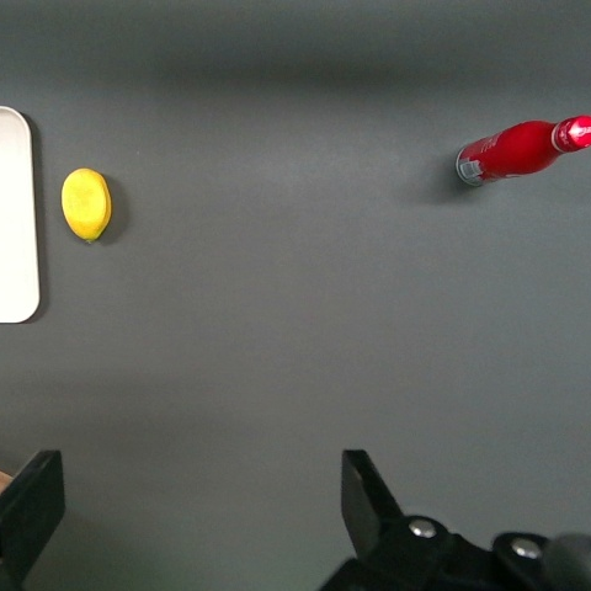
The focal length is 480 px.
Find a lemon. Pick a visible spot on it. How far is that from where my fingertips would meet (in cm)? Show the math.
Where the fingertips would meet: pixel (197, 459), depth ~ 15.5 cm
Lemon: pixel (86, 193), depth ~ 56.3 cm
Ahead = object depth - fingertip depth = 56.3 - 15.5 = 40.8 cm
Right of the fingertips ~ -15.7 cm
Down from the fingertips ~ -17.5 cm
Total distance = sqrt(ahead**2 + right**2 + down**2) = sqrt(40.8**2 + (-15.7)**2 + (-17.5)**2) = 47.1 cm
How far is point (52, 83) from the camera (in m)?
0.581
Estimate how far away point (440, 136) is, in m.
0.582
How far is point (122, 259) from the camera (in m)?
0.606
